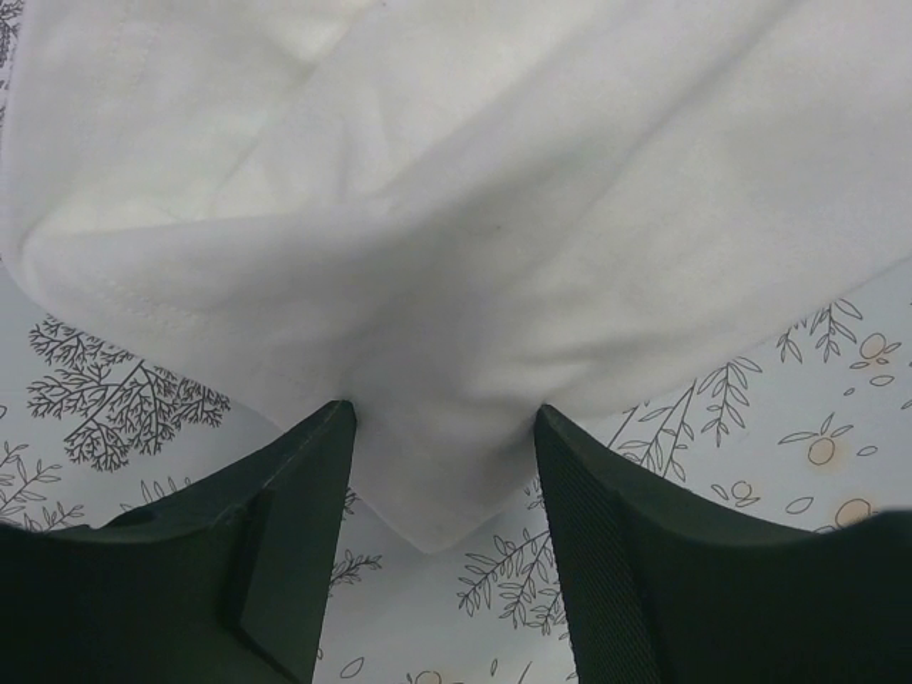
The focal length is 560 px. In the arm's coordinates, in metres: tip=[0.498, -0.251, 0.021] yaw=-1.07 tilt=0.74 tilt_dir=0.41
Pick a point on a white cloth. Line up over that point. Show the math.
White cloth: at (451, 214)
Spot straight below the gripper: (439, 414)
Error right in the image ≈ 0.002 m
Error up in the image ≈ 0.051 m
Image right, in the arm's axes = (cos(yaw), sin(yaw)) = (cos(-1.07), sin(-1.07)) = (0.480, -0.877)
Image up, in the arm's axes = (-sin(yaw), cos(yaw)) = (0.877, 0.480)
Move = error right · image right + error up · image up = 0.002 · (0.480, -0.877) + 0.051 · (0.877, 0.480) = (0.046, 0.023) m
New position = tip + move = (0.498, -0.251) + (0.046, 0.023) = (0.544, -0.228) m
Distance to move = √(0.046² + 0.023²) = 0.051 m
Already lined up (within 0.02 m)? 0.051 ≥ 0.02, so no
